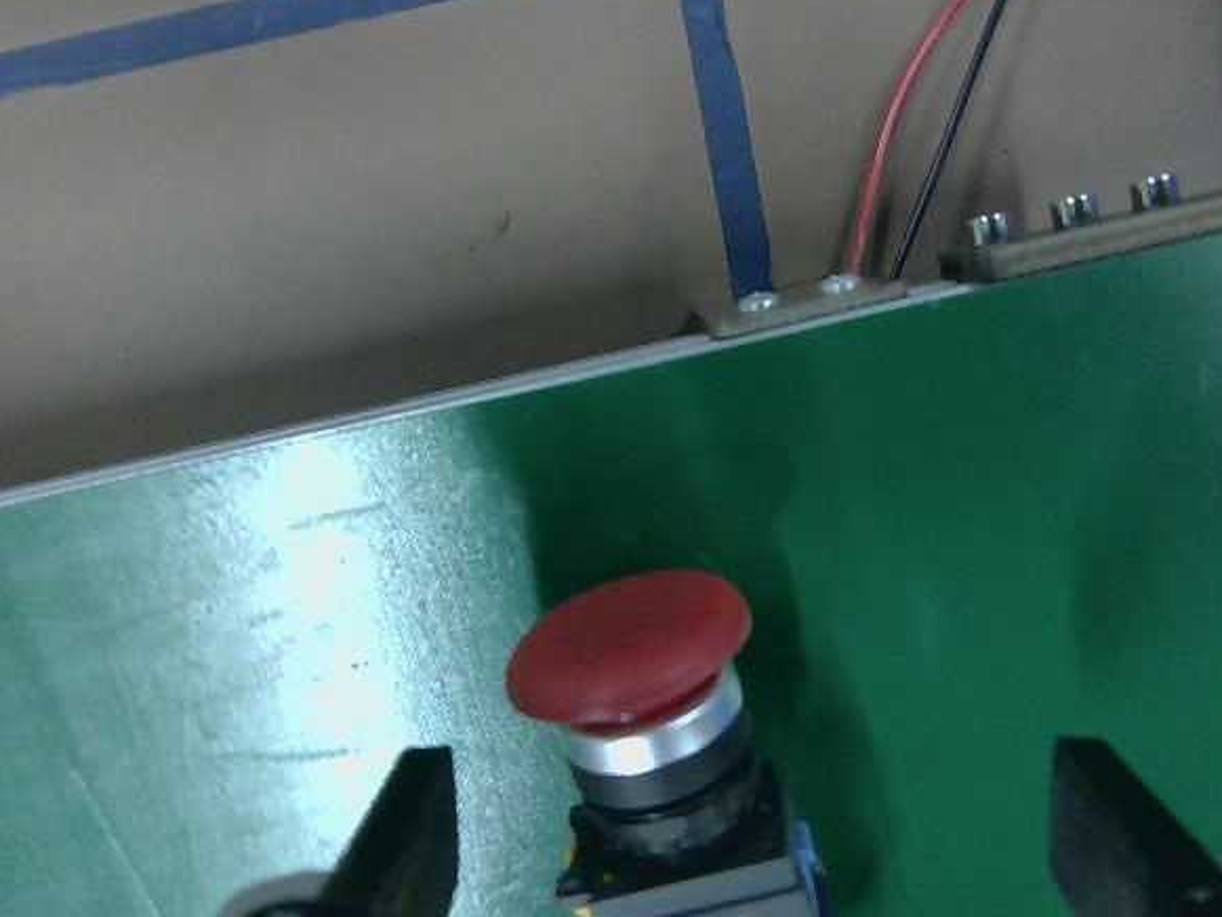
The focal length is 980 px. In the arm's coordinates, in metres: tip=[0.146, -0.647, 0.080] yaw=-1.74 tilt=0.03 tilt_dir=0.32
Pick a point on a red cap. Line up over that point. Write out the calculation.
Red cap: pixel (632, 648)
Where the gripper would land: (747, 764)
Gap right in the image ≈ -0.017 m
Gap up in the image ≈ 0.023 m
Image right, in the arm's axes = (cos(yaw), sin(yaw)) = (cos(-1.74), sin(-1.74)) = (-0.168, -0.986)
Image up, in the arm's axes = (-sin(yaw), cos(yaw)) = (0.986, -0.168)
Move = gap right × image right + gap up × image up = -0.017 × (-0.168, -0.986) + 0.023 × (0.986, -0.168) = (0.026, 0.013) m
Target = tip + move = (0.146, -0.647) + (0.026, 0.013) = (0.172, -0.634) m
Length of the move = √(0.026² + 0.013²) = 0.029 m
Lined up before the move (within 0.02 m)? 0.029 ≥ 0.02, so no
